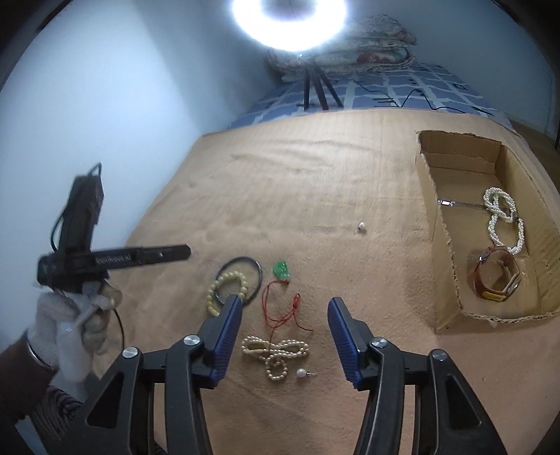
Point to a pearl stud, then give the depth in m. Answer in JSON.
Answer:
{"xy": [301, 373], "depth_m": 0.175}

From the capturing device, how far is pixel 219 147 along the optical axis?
1.830 feet

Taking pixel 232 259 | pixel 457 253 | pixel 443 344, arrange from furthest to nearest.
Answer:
pixel 232 259
pixel 457 253
pixel 443 344

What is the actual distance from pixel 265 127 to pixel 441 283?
21.88 inches

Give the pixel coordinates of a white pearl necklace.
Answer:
[504,217]

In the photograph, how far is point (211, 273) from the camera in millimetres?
292

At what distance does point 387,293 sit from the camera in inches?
7.64

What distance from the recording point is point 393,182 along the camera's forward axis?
0.274 metres

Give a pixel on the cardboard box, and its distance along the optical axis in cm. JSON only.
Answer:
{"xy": [445, 280], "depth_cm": 13.9}

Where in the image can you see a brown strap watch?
(497, 280)

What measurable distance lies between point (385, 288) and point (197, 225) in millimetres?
317

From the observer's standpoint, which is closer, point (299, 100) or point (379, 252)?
point (379, 252)

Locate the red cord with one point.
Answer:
[280,308]

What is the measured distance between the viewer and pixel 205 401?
18.6 centimetres

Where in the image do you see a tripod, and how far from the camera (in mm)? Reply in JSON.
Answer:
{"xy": [321, 97], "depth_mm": 462}

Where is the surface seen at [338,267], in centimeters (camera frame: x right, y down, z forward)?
(6.4, 2.6, 23.1)

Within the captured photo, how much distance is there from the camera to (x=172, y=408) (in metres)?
0.041

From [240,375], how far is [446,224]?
11.30 inches

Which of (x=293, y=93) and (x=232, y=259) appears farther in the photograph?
(x=293, y=93)

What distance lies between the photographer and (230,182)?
16.38 inches

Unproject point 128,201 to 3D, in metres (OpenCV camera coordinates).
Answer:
(-0.400, -0.111, 0.460)

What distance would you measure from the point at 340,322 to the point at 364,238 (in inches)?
6.68

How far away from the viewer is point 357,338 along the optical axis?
3.10 inches
